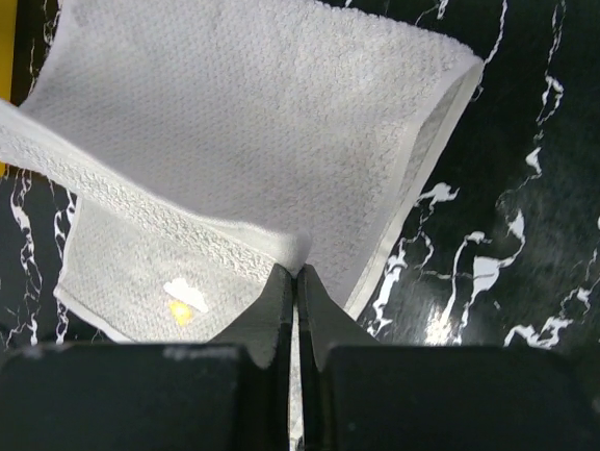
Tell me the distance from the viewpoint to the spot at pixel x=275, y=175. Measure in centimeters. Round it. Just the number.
21
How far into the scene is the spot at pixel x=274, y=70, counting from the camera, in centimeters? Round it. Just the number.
22
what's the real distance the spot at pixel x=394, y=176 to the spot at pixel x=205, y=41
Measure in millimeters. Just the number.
134
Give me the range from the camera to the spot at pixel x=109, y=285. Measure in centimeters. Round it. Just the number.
32
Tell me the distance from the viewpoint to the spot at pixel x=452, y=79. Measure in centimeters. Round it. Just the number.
19
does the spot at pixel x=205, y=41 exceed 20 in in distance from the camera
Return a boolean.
false
